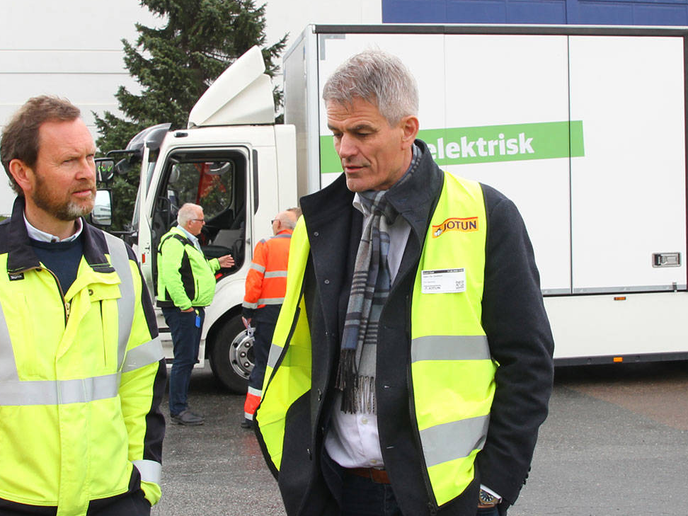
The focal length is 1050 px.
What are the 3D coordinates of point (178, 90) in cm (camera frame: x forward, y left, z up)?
(1839, 285, 290)

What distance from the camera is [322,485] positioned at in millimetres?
2479

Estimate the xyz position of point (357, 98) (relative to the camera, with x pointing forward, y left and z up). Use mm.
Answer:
(2406, -34, 364)

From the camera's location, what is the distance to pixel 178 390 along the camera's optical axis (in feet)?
29.4

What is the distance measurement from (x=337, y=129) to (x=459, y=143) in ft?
24.7

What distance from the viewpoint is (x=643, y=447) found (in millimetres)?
7582

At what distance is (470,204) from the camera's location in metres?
2.48

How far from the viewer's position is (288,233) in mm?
8895

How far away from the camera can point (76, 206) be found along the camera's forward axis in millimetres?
2659

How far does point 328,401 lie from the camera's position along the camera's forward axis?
8.23 feet

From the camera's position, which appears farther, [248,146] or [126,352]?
[248,146]

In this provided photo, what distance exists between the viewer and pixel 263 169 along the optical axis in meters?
10.1

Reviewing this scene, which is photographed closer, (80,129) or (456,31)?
(80,129)

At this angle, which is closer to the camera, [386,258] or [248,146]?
[386,258]

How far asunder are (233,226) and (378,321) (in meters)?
7.84

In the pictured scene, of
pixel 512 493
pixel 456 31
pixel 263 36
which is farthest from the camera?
pixel 263 36

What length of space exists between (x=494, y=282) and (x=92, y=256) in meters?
1.05

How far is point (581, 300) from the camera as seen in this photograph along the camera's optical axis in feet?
33.3

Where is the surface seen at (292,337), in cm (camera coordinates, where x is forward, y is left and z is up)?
(262, 13, -20)

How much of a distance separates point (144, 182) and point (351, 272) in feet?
26.1

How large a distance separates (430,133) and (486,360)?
24.5 feet

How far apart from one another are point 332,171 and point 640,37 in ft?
10.9

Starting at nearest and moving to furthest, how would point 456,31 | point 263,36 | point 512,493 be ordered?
point 512,493, point 456,31, point 263,36
